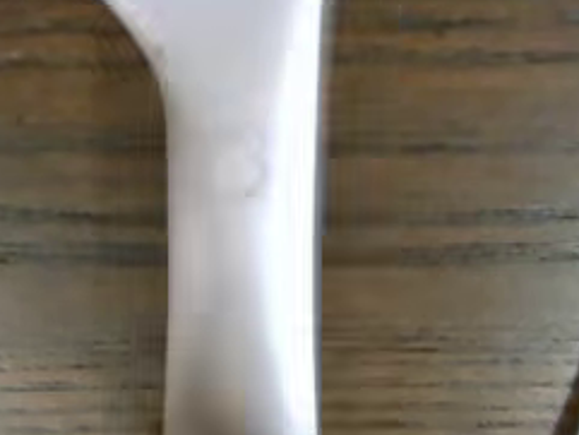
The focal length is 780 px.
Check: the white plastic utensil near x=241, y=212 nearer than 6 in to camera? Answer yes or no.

yes

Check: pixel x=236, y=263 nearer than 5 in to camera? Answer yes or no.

yes

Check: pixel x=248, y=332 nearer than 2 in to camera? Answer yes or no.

no

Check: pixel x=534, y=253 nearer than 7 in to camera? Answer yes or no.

yes

